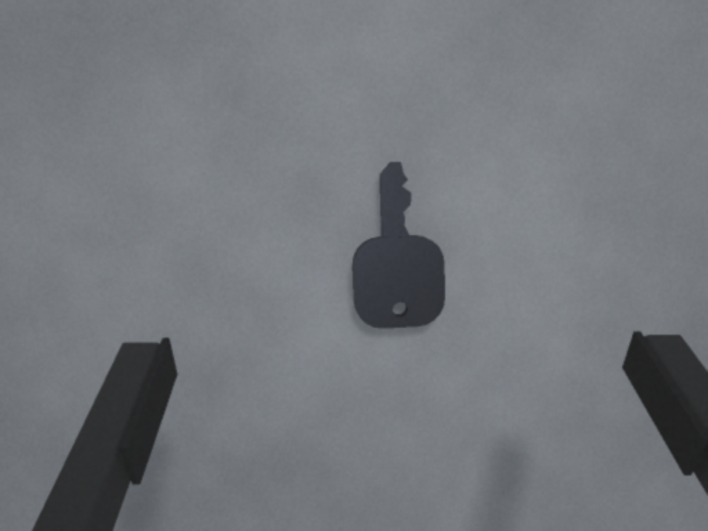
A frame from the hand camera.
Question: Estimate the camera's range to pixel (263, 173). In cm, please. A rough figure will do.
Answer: 15 cm

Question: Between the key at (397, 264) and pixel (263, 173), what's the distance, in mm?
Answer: 42 mm

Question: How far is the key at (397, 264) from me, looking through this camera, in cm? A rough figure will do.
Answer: 15 cm

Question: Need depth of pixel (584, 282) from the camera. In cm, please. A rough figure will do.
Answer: 16 cm

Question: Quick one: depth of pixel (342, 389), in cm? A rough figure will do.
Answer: 16 cm

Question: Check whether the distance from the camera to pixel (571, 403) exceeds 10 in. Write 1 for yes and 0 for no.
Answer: 0

